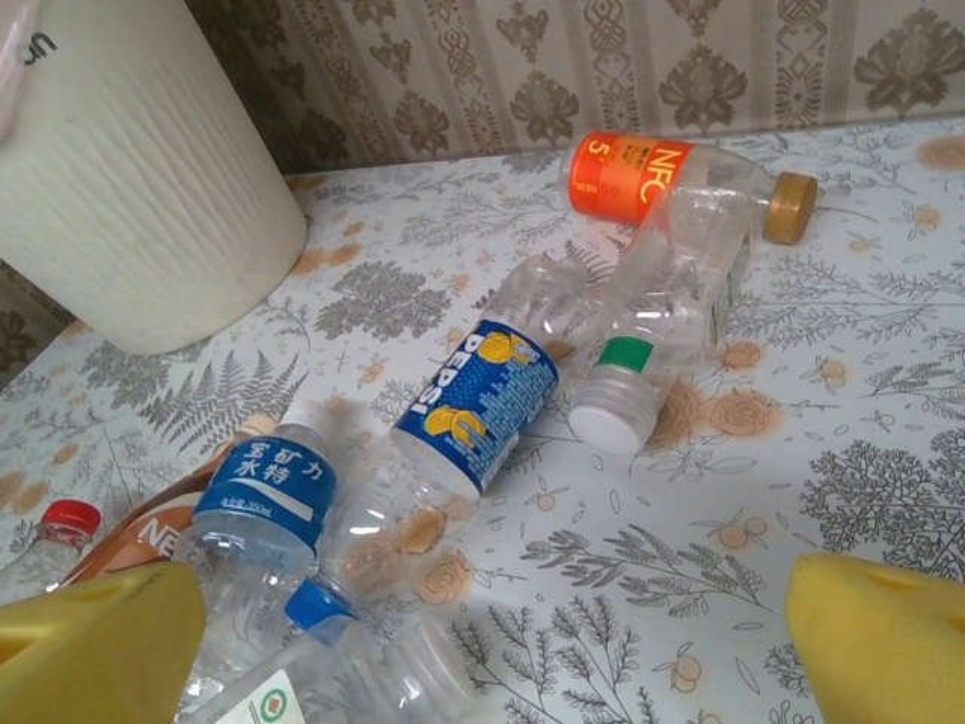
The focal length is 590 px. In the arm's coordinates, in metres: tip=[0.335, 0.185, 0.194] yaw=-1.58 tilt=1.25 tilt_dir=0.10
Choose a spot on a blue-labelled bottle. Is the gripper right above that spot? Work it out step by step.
Blue-labelled bottle: at (480, 394)
Going straight down, the gripper lands: below the picture
Error right in the picture: about -0.042 m
Error up in the picture: about 0.155 m
Picture right, in the arm's axes = (cos(yaw), sin(yaw)) = (cos(-1.58), sin(-1.58)) = (-0.009, -1.000)
Picture up, in the arm's axes = (-sin(yaw), cos(yaw)) = (1.000, -0.009)
Move = error right * picture right + error up * picture up = -0.042 * (-0.009, -1.000) + 0.155 * (1.000, -0.009) = (0.155, 0.041) m
New position = tip + move = (0.335, 0.185) + (0.155, 0.041) = (0.490, 0.226) m
Length of the move = sqrt(0.155^2 + 0.041^2) = 0.160 m
Lined up (within 0.02 m)? 0.160 >= 0.02, so no
